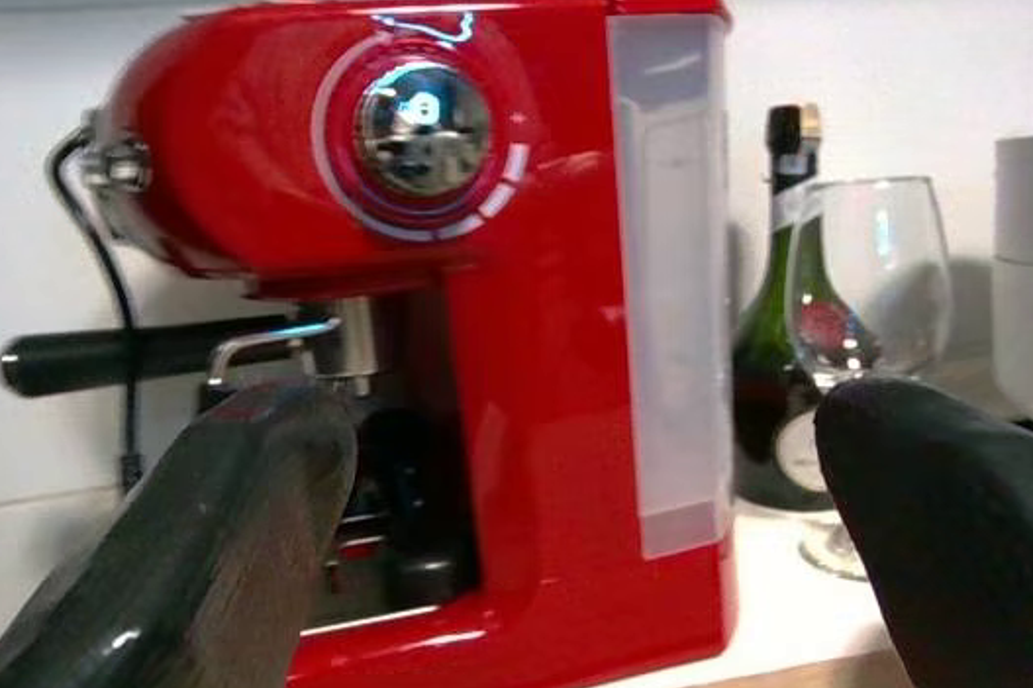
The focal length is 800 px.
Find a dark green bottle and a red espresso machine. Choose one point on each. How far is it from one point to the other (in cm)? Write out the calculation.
Dark green bottle: at (775, 393), depth: about 45.0 cm
Red espresso machine: at (477, 177), depth: about 27.2 cm
Offset in the image plane: about 18.3 cm
Depth offset = 45.0 - 27.2 = 17.8 cm
Total distance = sqrt(offset in the image plane^2 + depth offset^2) = sqrt(18.3^2 + 17.8^2) = 25.5 cm
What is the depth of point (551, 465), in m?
0.301
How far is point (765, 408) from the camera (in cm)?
45.4
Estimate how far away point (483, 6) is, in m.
0.267
